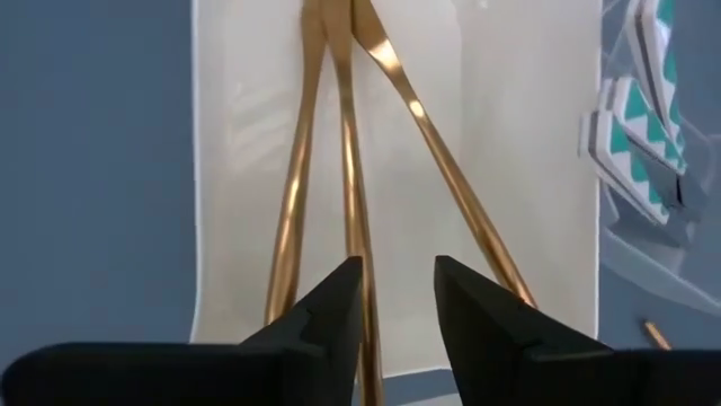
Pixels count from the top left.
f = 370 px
the depth at the spot at (x=619, y=250)?
=> 9.5 inches.
How far away does the spot at (x=432, y=256) sit from the point where this was shot?
=> 7.7 inches.
For this photo, is the spot at (x=300, y=326) or the spot at (x=269, y=44) closer to the camera?
=> The spot at (x=300, y=326).
For this image, is the spot at (x=303, y=107) less than 10 inches away from the camera?
=> Yes.
